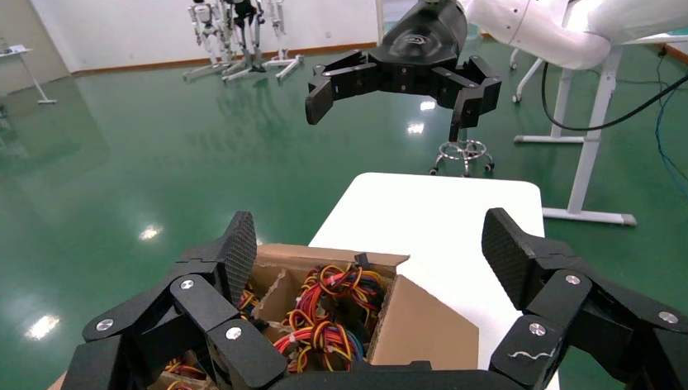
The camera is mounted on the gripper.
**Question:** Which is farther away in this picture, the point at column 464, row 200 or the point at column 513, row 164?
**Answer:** the point at column 513, row 164

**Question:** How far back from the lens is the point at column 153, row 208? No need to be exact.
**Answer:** 2.5 m

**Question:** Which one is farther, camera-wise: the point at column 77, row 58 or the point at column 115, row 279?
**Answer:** the point at column 77, row 58

